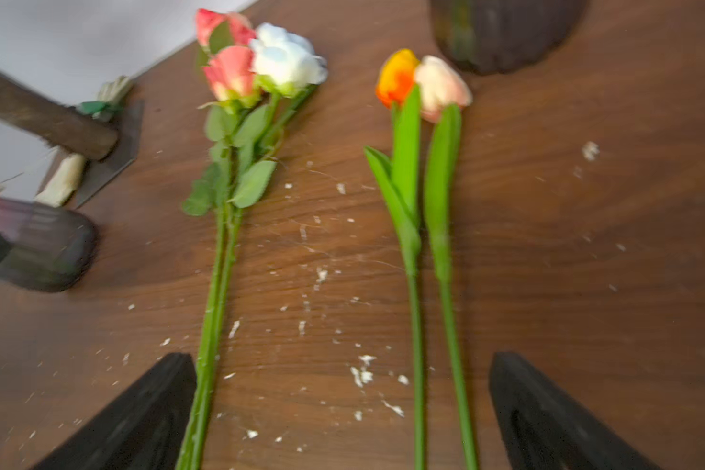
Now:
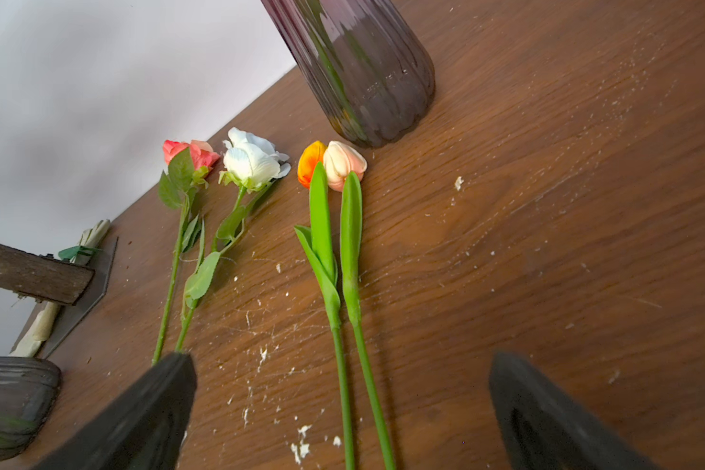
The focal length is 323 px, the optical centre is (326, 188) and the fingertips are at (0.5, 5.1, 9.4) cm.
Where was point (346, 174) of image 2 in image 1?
[447, 105]
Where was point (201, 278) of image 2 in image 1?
[249, 187]
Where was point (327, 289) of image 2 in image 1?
[407, 232]
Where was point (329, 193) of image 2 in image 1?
[421, 123]
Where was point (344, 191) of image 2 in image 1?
[441, 125]
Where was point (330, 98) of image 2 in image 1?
out of view
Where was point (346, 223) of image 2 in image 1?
[440, 166]
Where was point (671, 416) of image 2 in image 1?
out of view
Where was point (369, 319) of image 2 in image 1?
[451, 274]
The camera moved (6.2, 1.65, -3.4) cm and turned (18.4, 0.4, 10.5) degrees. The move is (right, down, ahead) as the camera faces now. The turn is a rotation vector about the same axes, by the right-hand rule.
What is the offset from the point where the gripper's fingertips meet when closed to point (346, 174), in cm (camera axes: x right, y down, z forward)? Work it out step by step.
Same point in image 1: (447, 105)
Lens distortion: small
Corrected for the turn = (447, 105) rotated by (-18.4, -0.4, -10.5) degrees = (433, 191)
Shift in x = 433 − 346 = 87 px
Pixels from centre = 433 − 326 = 107 px
Depth = (focal length × move right − pixels from centre × move ahead) / shift = (323 × 6.2 − 107 × (-3.4)) / 87 = (2002.6 − (-363.8)) / 87 = 2366.4 / 87 = 27.2 cm
Right of the camera = (x − centre x) × depth / focal length = (346 − 326) × 27.2 / 323 = 1.7 cm
Down from the camera = (y − centre y) × depth / focal length = (174 − 188) × 27.2 / 323 = -1.2 cm
From the fingertips = (right, down, depth) − fingertips = (1.7, -1.2, 27.2) − (0.5, 5.1, 9.4) = (1.2, -6.3, 17.8) cm
Between the fingers? no
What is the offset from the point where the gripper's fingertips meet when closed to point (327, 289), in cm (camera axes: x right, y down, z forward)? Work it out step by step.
Same point in image 1: (407, 232)
Lens distortion: small
Corrected for the turn = (407, 232) rotated by (-18.4, -0.4, -10.5) degrees = (430, 328)
Shift in x = 430 − 327 = 103 px
Pixels from centre = 430 − 326 = 104 px
Depth = (focal length × move right − pixels from centre × move ahead) / shift = (323 × 6.2 − 104 × (-3.4)) / 103 = (2002.6 − (-353.6)) / 103 = 2356.2 / 103 = 22.9 cm
Right of the camera ≈ 0.1 cm
Down from the camera ≈ 6.6 cm
From the fingertips = (right, down, depth) − fingertips = (0.1, 6.6, 22.9) − (0.5, 5.1, 9.4) = (-0.4, 1.5, 13.5) cm
Between the fingers? no
